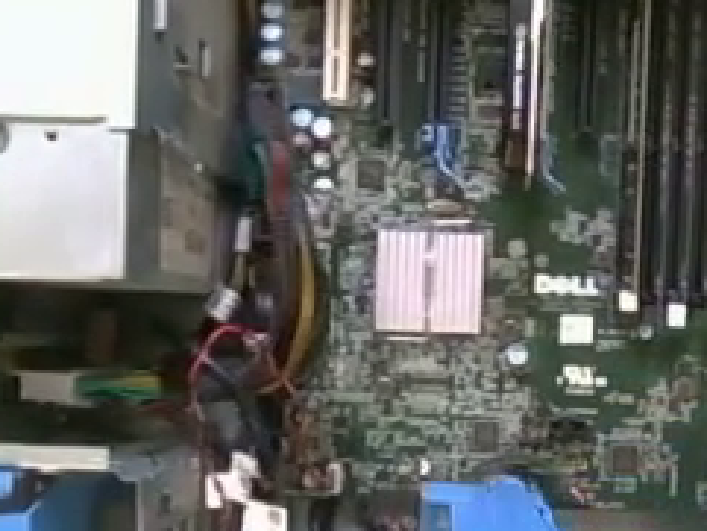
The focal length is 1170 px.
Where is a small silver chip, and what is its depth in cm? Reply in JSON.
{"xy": [429, 265], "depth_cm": 48.3}
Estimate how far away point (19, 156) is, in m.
0.343
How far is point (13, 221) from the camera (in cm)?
34.5
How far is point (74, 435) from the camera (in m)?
0.389
